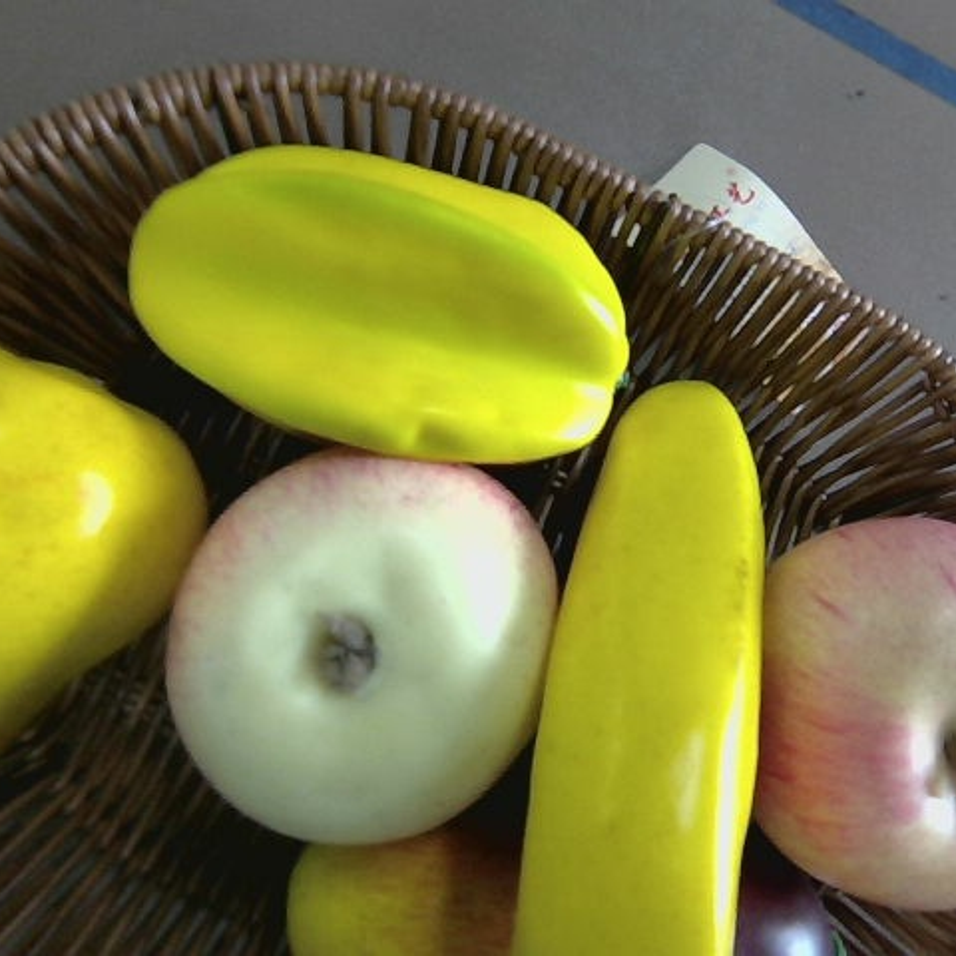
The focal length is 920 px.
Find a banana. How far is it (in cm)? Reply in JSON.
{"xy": [628, 877], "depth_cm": 14.8}
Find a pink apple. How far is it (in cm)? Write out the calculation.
Location: (939, 698)
Opposite edges: (926, 909), (943, 521)
Apparent span = sqrt((943 - 926)**2 + (909 - 521)**2) = 388 px
Real span ~ 7.8 cm
Depth = focal length * real span / apparent span = 920 * 7.8 / 388 = 18.5 cm
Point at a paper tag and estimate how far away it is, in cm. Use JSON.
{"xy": [708, 180], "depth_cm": 25.6}
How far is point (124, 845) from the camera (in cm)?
21.8
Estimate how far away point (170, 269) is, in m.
0.175
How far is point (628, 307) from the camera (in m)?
0.230
